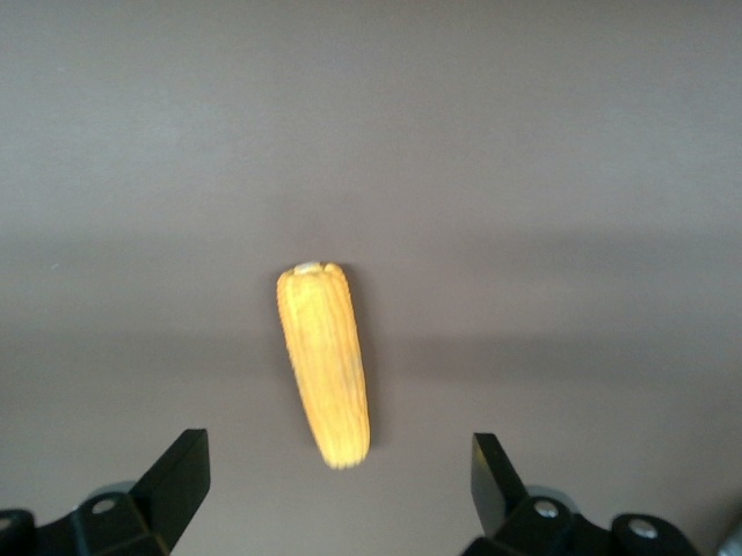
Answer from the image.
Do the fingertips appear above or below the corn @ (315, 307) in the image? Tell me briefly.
In the image, the fingertips are below the corn @ (315, 307).
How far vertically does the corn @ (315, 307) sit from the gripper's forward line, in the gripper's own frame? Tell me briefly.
2.4 centimetres up relative to the gripper axis.
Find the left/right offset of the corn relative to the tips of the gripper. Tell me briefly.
For the corn: 2.7 centimetres left.
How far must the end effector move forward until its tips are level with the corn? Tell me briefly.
Around 14.5 centimetres forward.
